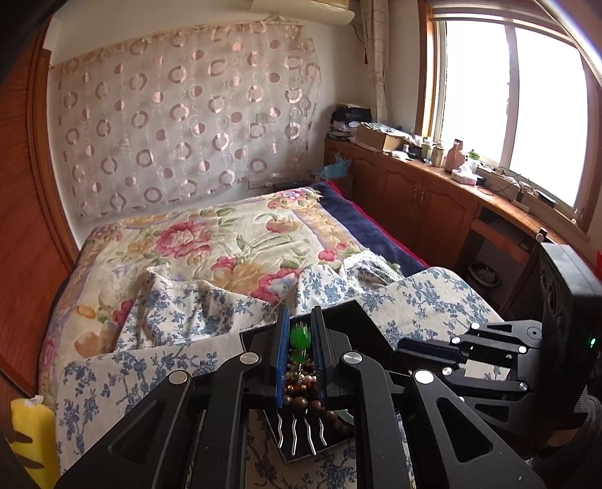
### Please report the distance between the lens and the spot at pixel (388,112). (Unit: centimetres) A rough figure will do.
167 cm, roughly.

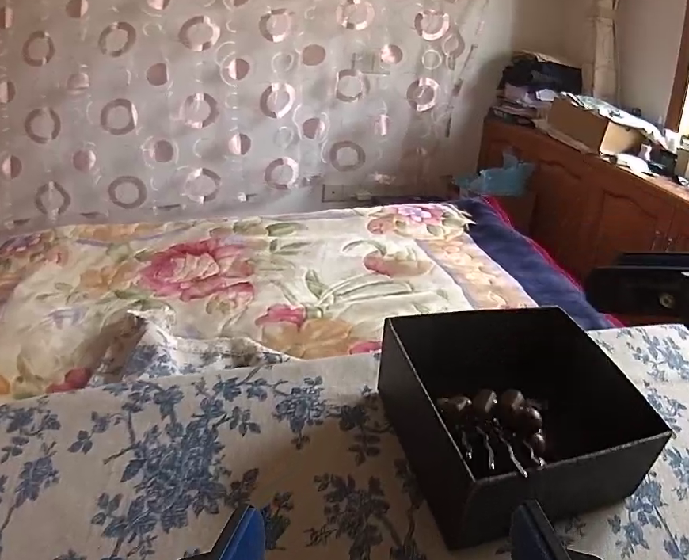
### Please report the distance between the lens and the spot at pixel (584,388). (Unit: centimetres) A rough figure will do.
28 cm, roughly.

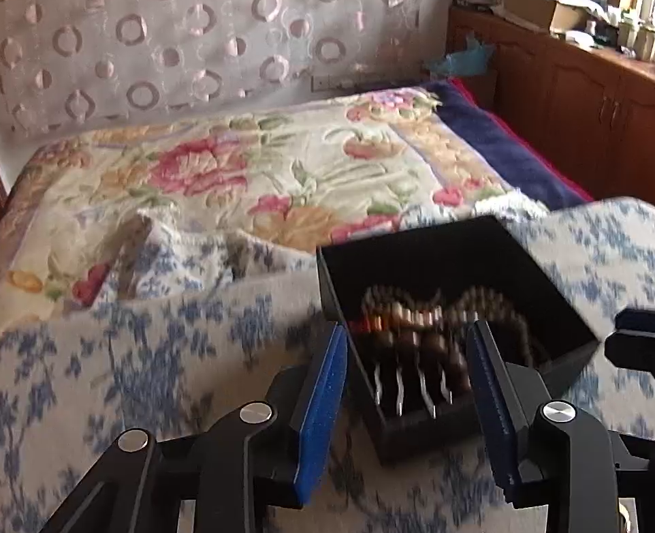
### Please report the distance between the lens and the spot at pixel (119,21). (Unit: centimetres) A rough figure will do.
147 cm, roughly.

